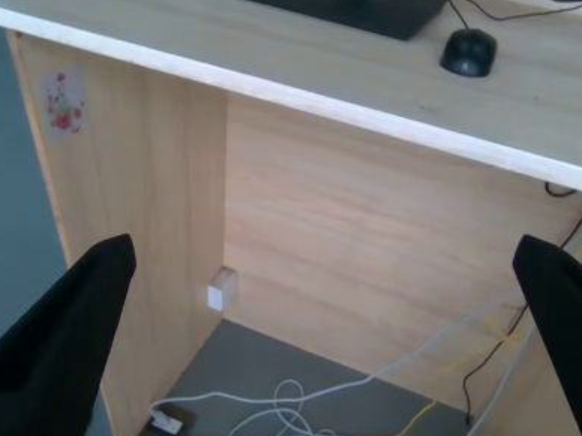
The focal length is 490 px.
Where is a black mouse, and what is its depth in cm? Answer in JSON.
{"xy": [470, 45], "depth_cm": 48.2}
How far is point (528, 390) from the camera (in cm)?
99.4
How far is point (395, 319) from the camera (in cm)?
122.3
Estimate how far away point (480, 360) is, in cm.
119.2
